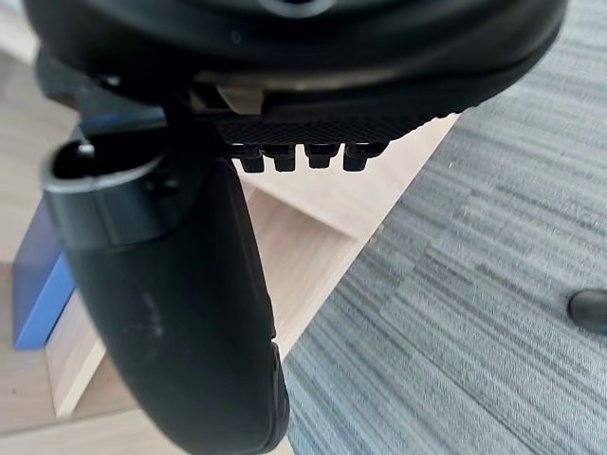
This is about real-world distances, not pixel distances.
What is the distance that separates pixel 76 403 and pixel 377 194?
0.592 meters

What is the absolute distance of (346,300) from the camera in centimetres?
66.6

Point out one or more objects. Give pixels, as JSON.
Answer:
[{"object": "blue folder", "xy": [43, 275]}]

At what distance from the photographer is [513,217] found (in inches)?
20.61

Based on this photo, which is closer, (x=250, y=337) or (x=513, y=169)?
(x=250, y=337)

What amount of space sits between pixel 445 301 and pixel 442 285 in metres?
0.031

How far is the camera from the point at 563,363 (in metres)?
0.443

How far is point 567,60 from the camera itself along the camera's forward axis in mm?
524

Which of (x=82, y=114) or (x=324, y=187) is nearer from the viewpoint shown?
(x=82, y=114)

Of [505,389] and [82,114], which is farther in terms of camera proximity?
[505,389]

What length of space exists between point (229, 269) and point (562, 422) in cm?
61.7

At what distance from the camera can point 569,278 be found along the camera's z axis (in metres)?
0.463

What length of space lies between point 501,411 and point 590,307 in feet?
0.716

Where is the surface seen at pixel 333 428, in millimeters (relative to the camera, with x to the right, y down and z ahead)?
(53, 428, 620)

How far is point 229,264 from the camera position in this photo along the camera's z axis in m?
0.060

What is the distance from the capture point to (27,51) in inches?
7.04

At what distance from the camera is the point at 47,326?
1.392 ft

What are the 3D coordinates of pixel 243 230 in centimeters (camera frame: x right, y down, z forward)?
(-1.5, 0.0, 6.4)
